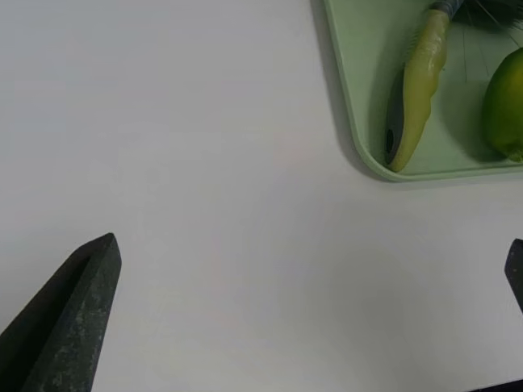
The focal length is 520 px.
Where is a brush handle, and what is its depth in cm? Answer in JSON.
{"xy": [414, 91], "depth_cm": 33.8}
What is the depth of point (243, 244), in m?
0.321
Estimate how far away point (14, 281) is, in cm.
28.5
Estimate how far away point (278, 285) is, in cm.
32.1
